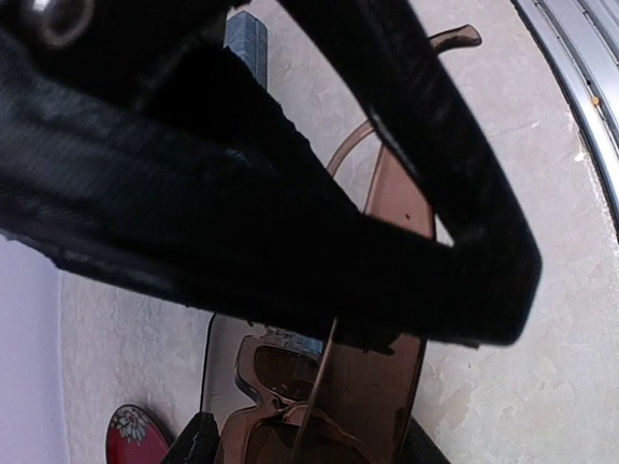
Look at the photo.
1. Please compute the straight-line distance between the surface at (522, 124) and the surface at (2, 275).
709 mm
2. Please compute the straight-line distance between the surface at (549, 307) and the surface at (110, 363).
459 mm
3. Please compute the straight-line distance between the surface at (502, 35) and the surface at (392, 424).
259 mm
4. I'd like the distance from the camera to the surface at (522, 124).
202 mm
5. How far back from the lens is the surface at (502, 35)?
218 mm
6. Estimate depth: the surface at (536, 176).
193 mm
